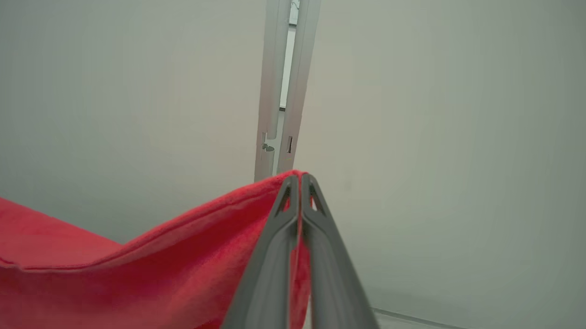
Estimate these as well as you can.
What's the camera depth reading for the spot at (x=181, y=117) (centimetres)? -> 44.4cm
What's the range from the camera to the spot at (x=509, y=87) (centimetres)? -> 38.7cm
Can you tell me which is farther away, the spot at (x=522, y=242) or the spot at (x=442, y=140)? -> the spot at (x=522, y=242)
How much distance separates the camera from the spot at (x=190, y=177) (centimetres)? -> 49.6cm
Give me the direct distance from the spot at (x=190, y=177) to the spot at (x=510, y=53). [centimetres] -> 63.2cm
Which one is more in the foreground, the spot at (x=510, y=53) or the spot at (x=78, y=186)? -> the spot at (x=510, y=53)
